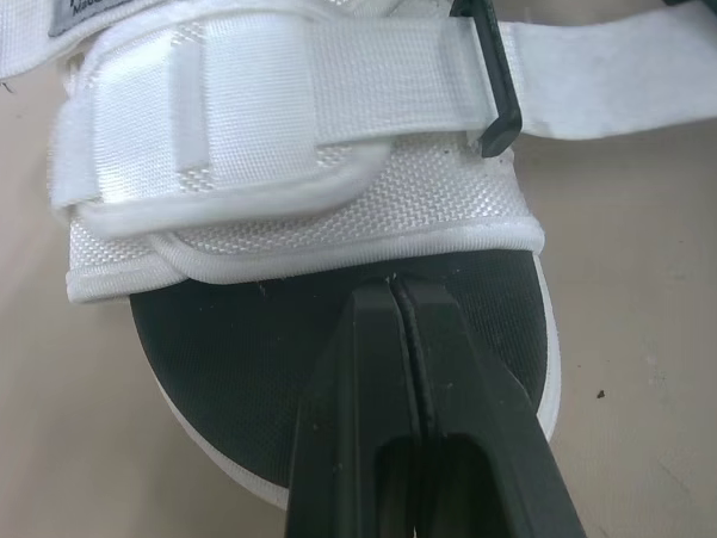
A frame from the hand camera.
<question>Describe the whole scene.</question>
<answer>A white woven sandal with a dark insole lies on a plain beige surface, seen from close above. A white strap runs through a dark plastic loop and extends off to the right. Dark gripper jaws reach in from the bottom, over the front of the insole.</answer>
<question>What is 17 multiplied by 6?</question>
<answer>It's 102.</answer>
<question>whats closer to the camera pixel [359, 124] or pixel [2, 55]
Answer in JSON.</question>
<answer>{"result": "pixel [359, 124]"}</answer>
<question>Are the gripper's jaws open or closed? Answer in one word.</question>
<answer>Closed</answer>
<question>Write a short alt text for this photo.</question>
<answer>A dark gripper points at the black insole of a white strapped sandal on a beige surface.</answer>
